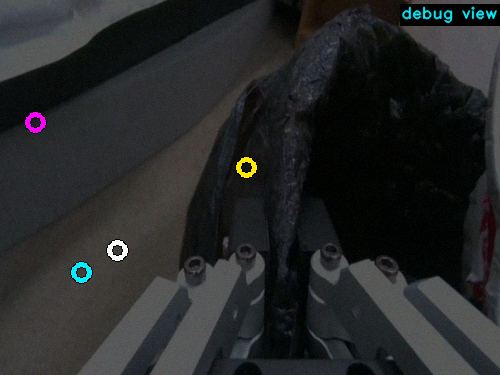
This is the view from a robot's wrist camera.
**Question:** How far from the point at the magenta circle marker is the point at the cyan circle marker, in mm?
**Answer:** It comes to 203 millimeters.

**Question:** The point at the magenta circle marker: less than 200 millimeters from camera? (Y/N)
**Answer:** N

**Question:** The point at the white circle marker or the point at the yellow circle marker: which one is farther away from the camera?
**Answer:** I think the point at the white circle marker.

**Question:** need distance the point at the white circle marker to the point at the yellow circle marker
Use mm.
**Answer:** Around 454 millimeters.

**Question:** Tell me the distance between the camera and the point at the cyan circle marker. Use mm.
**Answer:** The point at the cyan circle marker sits about 456 millimeters away.

